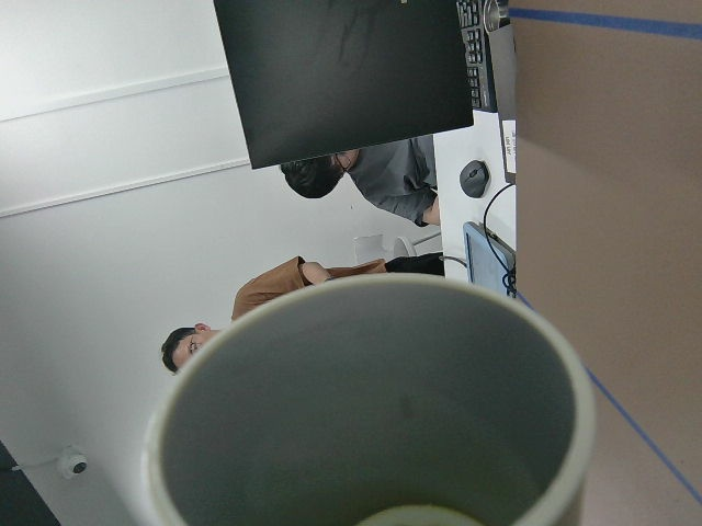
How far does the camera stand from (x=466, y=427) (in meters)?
0.15

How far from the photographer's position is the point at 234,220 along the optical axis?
266.1cm

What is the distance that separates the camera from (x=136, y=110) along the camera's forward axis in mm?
2358

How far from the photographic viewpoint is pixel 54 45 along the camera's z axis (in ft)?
7.21

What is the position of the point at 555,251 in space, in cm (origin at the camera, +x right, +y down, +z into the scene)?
(25.4, -1.2, 63.5)

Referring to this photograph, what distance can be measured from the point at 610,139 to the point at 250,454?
46.9 centimetres

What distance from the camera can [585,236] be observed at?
560 millimetres

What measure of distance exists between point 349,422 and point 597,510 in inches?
27.67

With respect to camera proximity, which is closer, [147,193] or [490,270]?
[490,270]

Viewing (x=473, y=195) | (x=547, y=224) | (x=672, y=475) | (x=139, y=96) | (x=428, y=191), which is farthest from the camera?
(x=139, y=96)

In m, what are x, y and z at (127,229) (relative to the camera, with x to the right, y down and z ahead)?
(-1.146, -0.162, 2.589)

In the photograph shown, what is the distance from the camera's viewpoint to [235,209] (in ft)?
8.66

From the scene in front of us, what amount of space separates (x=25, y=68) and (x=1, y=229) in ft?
2.64

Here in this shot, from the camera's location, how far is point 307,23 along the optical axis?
25.61 inches

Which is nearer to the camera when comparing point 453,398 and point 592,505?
point 453,398

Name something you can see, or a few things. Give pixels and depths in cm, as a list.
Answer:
- monitor [341,71]: 66.8 cm

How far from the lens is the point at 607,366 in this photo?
579 millimetres

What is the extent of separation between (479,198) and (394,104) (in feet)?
1.67
